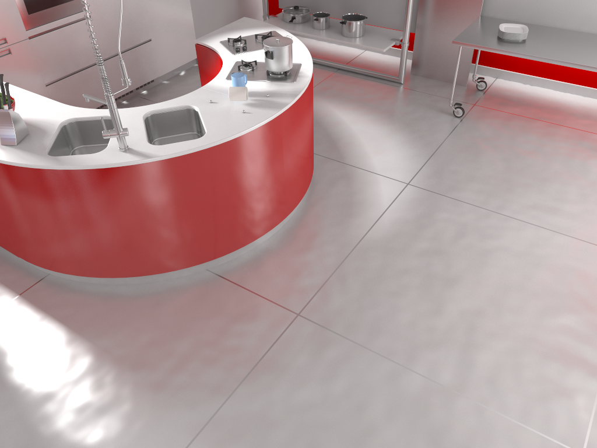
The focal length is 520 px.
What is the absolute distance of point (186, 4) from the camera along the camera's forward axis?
5264 millimetres

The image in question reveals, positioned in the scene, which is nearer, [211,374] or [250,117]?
[211,374]

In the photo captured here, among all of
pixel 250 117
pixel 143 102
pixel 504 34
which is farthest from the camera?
pixel 143 102

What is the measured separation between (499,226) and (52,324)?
2.86 m

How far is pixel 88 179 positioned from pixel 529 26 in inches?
153

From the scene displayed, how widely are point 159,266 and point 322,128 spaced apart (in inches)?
84.2

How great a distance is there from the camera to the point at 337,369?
2.64 meters

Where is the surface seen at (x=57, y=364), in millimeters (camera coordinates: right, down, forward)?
(-1264, 735, 2711)

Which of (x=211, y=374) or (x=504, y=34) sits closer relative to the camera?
(x=211, y=374)

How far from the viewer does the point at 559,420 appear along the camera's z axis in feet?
7.88

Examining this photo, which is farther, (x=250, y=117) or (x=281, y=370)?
(x=250, y=117)

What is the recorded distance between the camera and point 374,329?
9.31 feet

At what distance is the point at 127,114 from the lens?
9.74 feet

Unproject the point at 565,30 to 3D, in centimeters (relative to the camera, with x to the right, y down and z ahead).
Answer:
(226, -163, 437)

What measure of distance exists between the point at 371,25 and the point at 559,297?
12.7 feet

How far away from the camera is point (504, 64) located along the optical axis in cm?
518

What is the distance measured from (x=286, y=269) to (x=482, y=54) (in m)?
3.45

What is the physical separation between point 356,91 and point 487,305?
112 inches

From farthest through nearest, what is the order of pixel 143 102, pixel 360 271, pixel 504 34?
pixel 143 102
pixel 504 34
pixel 360 271

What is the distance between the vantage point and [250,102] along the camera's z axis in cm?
305

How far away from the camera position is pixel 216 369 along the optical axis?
2.66 metres

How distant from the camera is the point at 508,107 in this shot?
4.79m

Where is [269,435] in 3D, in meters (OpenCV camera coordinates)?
(-0.13, 0.97, 2.38)
